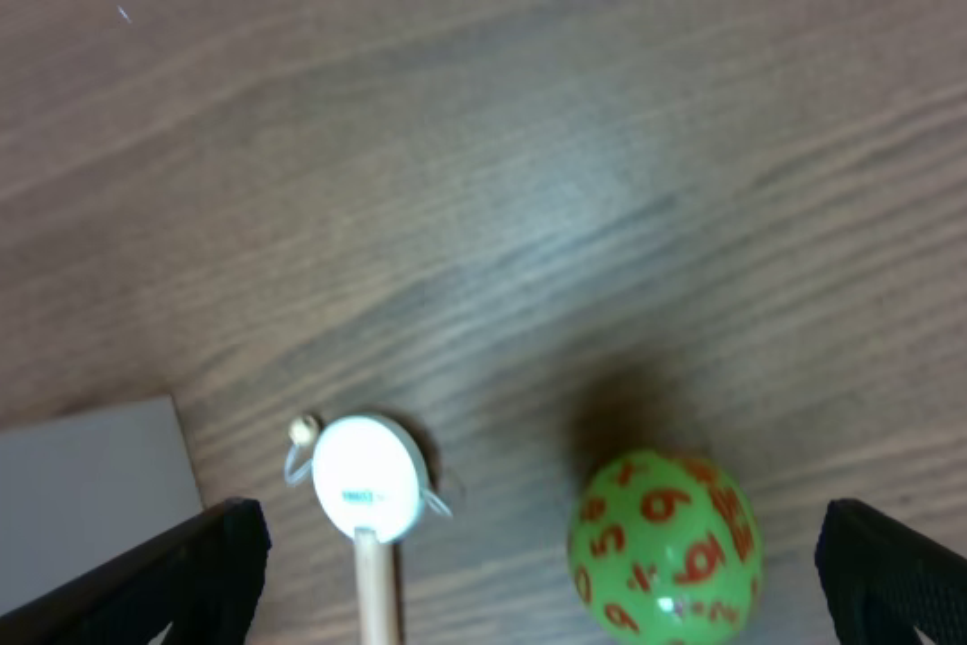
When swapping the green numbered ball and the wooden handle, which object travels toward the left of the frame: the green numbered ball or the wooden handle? the green numbered ball
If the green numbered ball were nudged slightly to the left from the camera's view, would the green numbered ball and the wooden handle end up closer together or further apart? closer together
